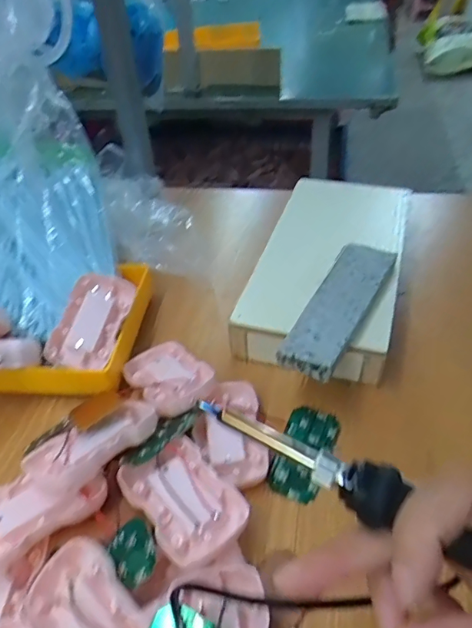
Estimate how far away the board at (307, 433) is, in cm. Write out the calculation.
Endpoints: (318, 410), (286, 498)
Actual size: about 7.2 cm
Size in pixels = sqrt((318 - 286)^2 + (498 - 410)^2) = 94 px
Focal length: about 480 px
Depth = focal length * actual size / size in pixels = 480 * 7.2 / 94 = 36.8 cm
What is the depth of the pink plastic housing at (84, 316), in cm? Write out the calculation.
Endpoints: (115, 276), (69, 368)
Actual size: about 9.1 cm
Size in pixels = sqrt((115 - 69)^2 + (368 - 276)^2) = 103 px
Depth = focal length * actual size / size in pixels = 480 * 9.1 / 103 = 42.4 cm
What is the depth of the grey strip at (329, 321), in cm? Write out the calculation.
Endpoints: (374, 248), (299, 370)
Actual size: about 12.2 cm
Size in pixels = sqrt((374 - 299)^2 + (370 - 248)^2) = 143 px
Depth = focal length * actual size / size in pixels = 480 * 12.2 / 143 = 41.0 cm
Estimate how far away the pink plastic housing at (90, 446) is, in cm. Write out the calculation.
Endpoints: (37, 485), (148, 403)
Actual size: about 9.7 cm
Size in pixels = sqrt((148 - 37)^2 + (485 - 403)^2) = 138 px
Depth = focal length * actual size / size in pixels = 480 * 9.7 / 138 = 33.7 cm
